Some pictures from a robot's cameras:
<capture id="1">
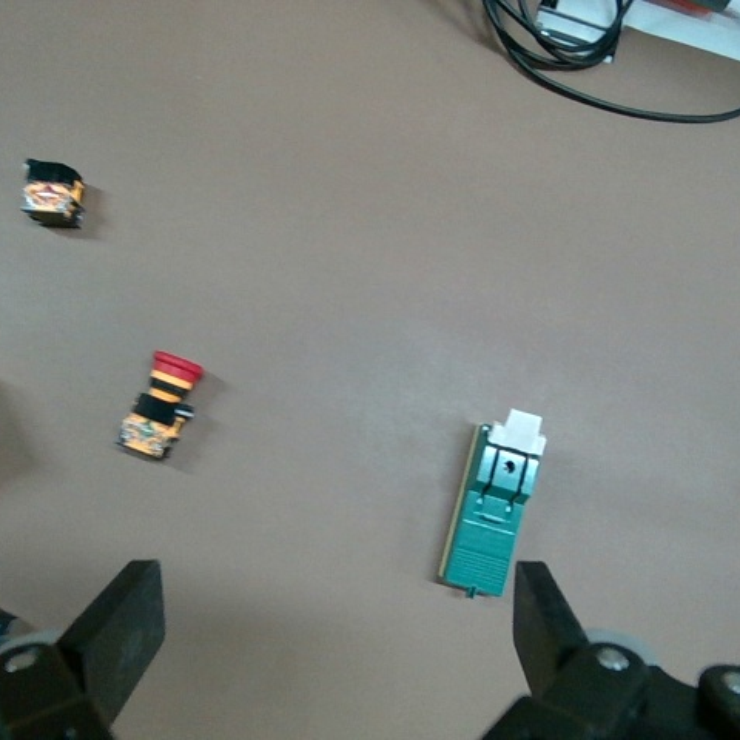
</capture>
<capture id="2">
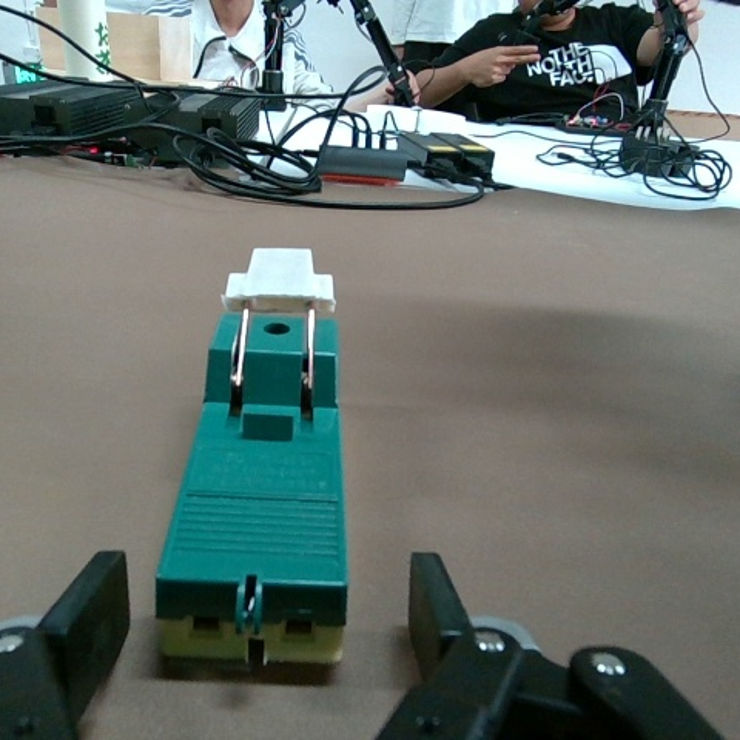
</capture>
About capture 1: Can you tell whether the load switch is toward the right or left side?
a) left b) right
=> b
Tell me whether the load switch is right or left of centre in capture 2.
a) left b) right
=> a
